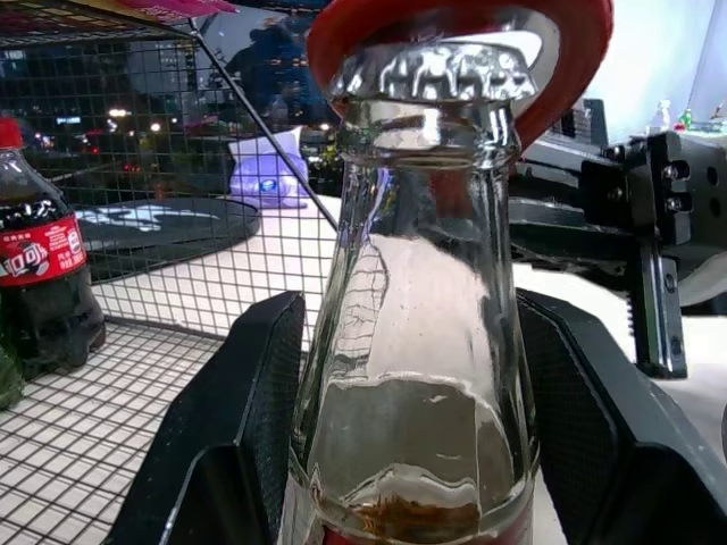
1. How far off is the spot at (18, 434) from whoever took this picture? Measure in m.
Its depth is about 0.234 m.
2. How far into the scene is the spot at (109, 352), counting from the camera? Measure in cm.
31.1 cm.
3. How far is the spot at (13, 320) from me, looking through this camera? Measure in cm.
25.7 cm, roughly.
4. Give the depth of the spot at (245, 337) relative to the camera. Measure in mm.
About 80 mm from the camera.
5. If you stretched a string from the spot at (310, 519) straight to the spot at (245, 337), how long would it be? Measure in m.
Approximately 0.035 m.
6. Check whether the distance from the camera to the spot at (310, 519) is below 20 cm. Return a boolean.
true
